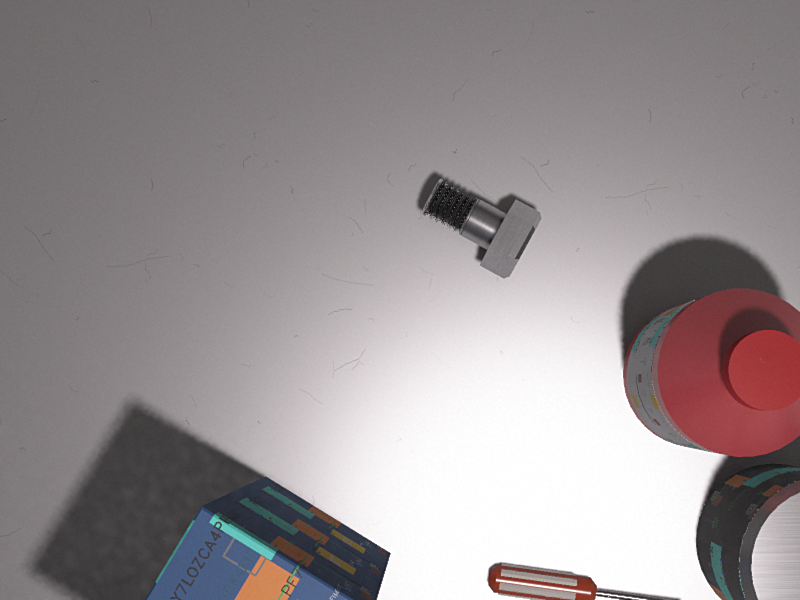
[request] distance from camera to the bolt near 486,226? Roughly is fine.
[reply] Approximately 0.69m.
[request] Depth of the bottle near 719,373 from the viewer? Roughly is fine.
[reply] Approximately 0.57m.
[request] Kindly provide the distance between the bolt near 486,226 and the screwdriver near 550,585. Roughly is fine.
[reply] Approximately 0.17m.
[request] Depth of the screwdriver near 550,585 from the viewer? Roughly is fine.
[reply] Approximately 0.69m.
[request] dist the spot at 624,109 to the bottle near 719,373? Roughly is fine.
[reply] Approximately 0.19m.
